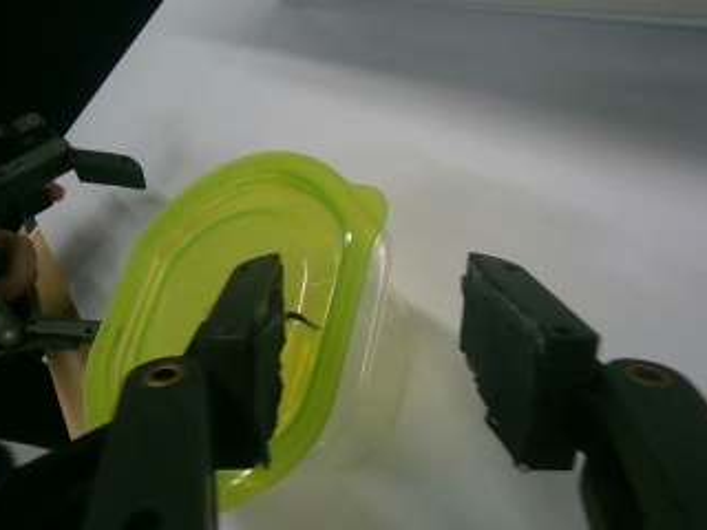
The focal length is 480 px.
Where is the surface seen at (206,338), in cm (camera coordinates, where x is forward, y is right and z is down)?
(7.2, -2.2, 1.1)

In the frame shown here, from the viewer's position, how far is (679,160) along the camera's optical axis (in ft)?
0.48

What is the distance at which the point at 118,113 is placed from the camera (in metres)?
0.40

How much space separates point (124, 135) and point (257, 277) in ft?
1.11

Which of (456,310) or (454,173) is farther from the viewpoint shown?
(454,173)

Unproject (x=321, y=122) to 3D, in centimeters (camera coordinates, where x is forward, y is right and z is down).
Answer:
(24.6, -1.7, -7.3)

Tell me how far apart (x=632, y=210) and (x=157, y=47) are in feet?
1.33

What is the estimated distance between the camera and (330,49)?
0.27m

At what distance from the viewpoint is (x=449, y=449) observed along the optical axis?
14.8 cm

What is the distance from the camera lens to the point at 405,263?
0.18 m

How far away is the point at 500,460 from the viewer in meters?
0.14

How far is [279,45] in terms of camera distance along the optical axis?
0.30 m

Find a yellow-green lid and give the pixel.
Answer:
(230, 221)

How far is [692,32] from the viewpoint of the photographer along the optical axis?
0.16 m

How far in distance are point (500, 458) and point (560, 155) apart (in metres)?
0.10

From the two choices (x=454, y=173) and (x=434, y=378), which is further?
(x=454, y=173)

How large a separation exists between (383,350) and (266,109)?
6.76 inches

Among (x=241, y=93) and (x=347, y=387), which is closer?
(x=347, y=387)
